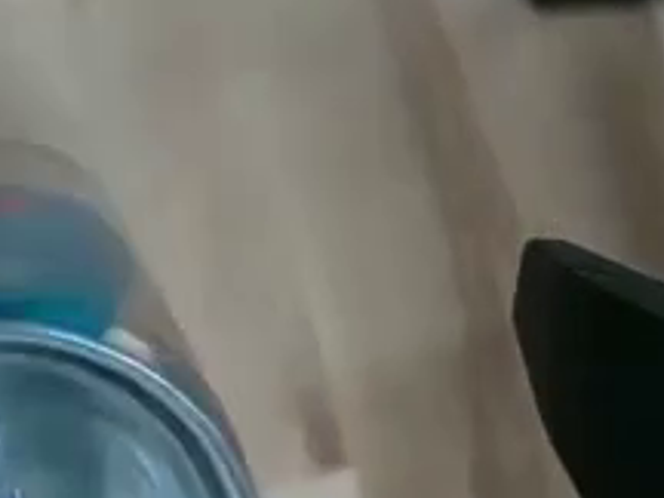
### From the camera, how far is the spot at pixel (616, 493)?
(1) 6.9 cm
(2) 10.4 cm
(2) 10.4 cm

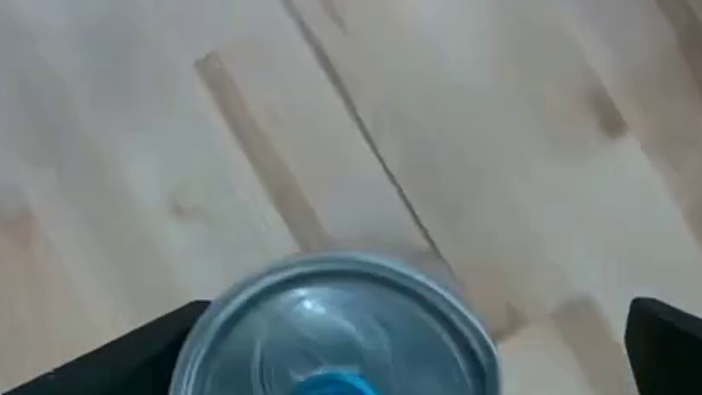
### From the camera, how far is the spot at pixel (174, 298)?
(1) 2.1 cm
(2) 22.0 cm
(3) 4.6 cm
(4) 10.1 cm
(2) 22.0 cm

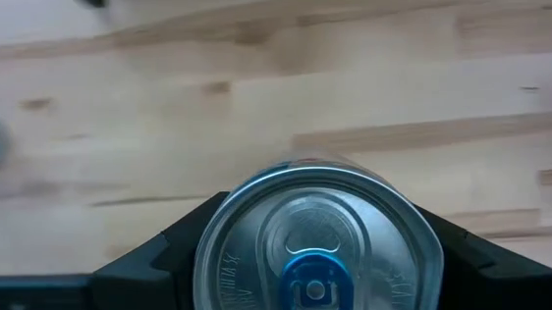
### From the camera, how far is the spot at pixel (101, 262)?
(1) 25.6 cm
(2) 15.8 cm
(1) 25.6 cm

